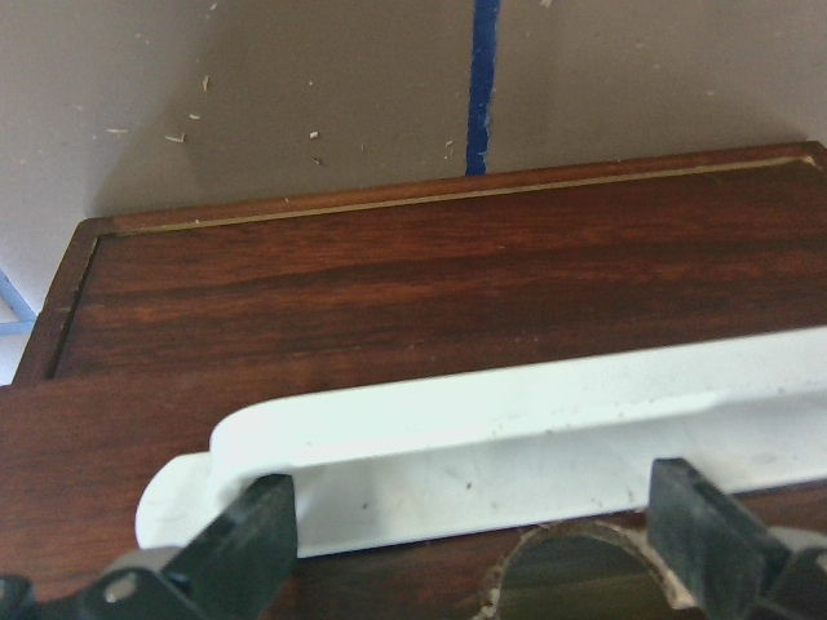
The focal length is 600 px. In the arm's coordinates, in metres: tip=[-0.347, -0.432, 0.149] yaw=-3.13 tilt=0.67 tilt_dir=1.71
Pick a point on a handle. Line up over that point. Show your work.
Handle: pixel (517, 434)
Where the gripper would land: (463, 432)
Gap right in the picture ≈ 0.014 m
Gap up in the picture ≈ 0.000 m
Picture right, in the arm's axes = (cos(yaw), sin(yaw)) = (cos(-3.13), sin(-3.13)) = (-1.000, -0.012)
Picture up, in the arm's axes = (-sin(yaw), cos(yaw)) = (0.012, -1.000)
Move = gap right × picture right + gap up × picture up = 0.014 × (-1.000, -0.012) + 0.000 × (0.012, -1.000) = (-0.014, 0.000) m
Goal = tip + move = (-0.347, -0.432) + (-0.014, 0.000) = (-0.361, -0.432) m
Length of the move = √((-0.014)² + 0.000²) = 0.014 m
Already lined up (within 0.02 m)? 0.014 < 0.02, so yes
